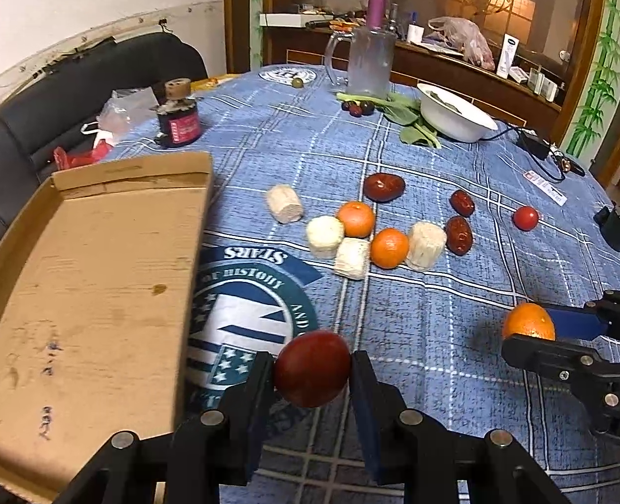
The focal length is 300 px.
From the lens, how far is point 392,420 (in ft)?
0.241

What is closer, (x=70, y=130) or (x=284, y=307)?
(x=284, y=307)

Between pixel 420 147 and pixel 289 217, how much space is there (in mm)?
224

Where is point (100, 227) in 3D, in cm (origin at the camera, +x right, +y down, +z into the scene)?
(-20.0, -2.9, 24.2)

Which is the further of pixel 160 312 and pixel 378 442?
pixel 160 312

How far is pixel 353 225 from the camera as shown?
0.810 ft

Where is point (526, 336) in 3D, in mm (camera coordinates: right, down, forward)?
(107, 39, 118)

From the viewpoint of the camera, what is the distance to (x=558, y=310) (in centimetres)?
13.0

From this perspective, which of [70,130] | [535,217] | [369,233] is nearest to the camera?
[369,233]

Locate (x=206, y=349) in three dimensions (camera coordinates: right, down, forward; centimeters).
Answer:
(-6.7, 6.2, 18.0)

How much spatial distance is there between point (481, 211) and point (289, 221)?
0.700 ft

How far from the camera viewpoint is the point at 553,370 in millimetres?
98

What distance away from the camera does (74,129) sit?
763mm

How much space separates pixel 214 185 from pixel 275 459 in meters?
0.261

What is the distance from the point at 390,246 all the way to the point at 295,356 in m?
0.138

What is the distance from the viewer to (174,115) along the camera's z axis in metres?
0.337

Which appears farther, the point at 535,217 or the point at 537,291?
the point at 535,217

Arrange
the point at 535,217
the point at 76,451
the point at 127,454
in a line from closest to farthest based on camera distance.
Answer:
1. the point at 127,454
2. the point at 76,451
3. the point at 535,217

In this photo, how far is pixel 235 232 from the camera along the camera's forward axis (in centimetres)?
25.7

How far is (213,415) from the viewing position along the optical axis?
7.4 centimetres

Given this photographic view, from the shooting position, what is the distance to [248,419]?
74 millimetres

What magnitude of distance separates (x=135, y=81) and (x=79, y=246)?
1087mm

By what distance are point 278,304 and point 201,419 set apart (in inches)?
5.43
